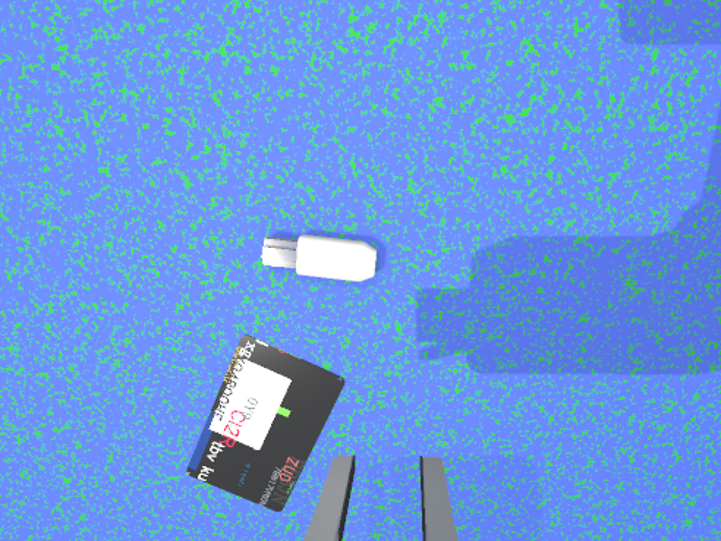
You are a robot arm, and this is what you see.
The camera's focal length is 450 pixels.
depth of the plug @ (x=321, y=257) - 193 millimeters
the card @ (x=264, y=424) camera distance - 224 millimeters
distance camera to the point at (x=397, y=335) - 208 millimeters
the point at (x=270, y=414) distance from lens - 223 millimeters
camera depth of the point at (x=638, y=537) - 216 millimeters
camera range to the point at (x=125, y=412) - 231 millimeters
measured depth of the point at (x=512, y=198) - 191 millimeters
